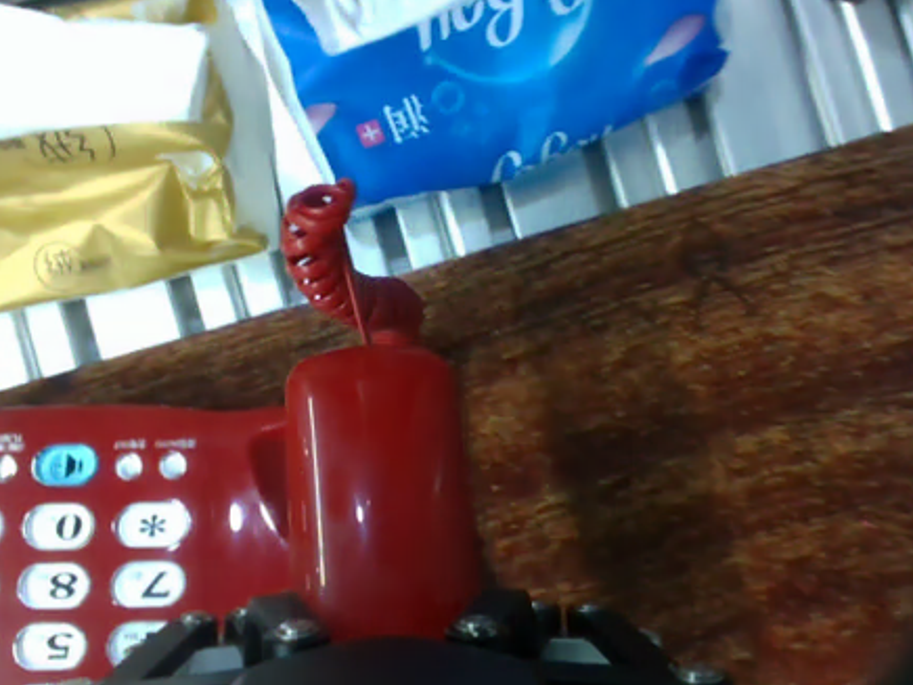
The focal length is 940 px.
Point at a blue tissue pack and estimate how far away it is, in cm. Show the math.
Location: (503, 57)
Endpoints: (296, 90), (694, 90)
Size in the image = 694 − 296 = 398 px
Real size ≈ 12.9 cm
Distance from the camera = focal length × real size / size in the image = 940 × 12.9 / 398 = 30.5 cm
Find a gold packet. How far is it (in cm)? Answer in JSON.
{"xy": [42, 172], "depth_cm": 30.7}
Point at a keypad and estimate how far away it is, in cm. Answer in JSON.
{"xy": [42, 581], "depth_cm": 30.9}
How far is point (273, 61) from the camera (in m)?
0.32
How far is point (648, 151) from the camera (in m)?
0.34
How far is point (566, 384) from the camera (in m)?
0.34
